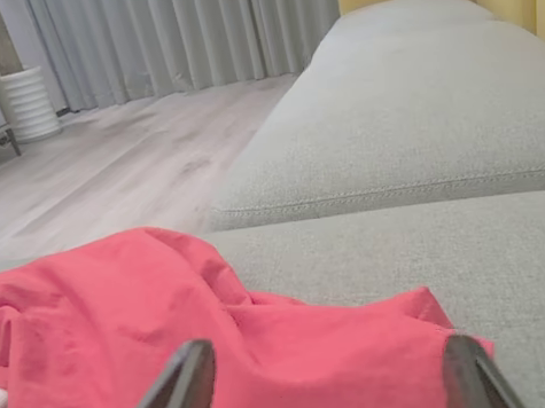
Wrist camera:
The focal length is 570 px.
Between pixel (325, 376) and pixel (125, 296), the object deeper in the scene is pixel (125, 296).
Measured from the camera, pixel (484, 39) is 115.9 cm away.
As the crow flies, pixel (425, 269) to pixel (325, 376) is 13.3 cm.
